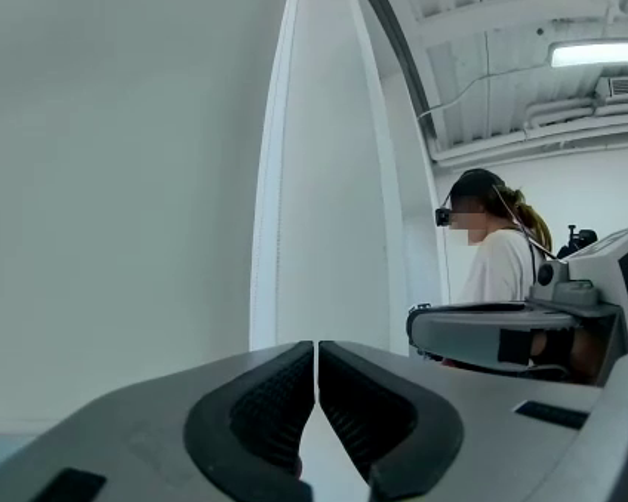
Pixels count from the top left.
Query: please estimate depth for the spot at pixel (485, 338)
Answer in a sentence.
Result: It's 11.0 centimeters away.
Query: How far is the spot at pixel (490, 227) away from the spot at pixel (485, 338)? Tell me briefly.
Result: Approximately 66.8 centimeters.
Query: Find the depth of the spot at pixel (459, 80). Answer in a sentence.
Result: I'd say 133.6 centimeters.
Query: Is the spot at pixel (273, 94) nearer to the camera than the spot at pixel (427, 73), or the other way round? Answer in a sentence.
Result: The spot at pixel (273, 94) is in front.
